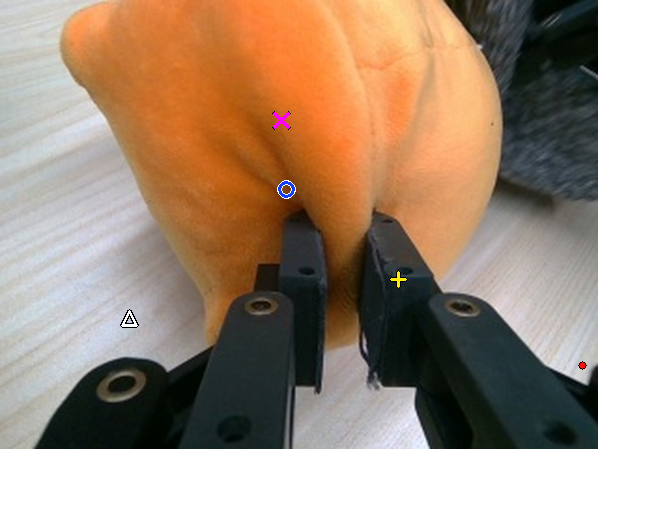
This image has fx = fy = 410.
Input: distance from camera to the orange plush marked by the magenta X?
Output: about 3.4 inches
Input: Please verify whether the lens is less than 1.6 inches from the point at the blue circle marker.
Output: no
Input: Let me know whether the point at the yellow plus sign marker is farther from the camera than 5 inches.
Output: no
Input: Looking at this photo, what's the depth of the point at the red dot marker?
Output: about 6.7 inches
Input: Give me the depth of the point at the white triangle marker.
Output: about 5.6 inches
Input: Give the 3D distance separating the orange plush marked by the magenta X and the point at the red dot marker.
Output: about 6.7 inches
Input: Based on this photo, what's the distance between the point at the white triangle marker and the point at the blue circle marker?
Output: about 3.3 inches
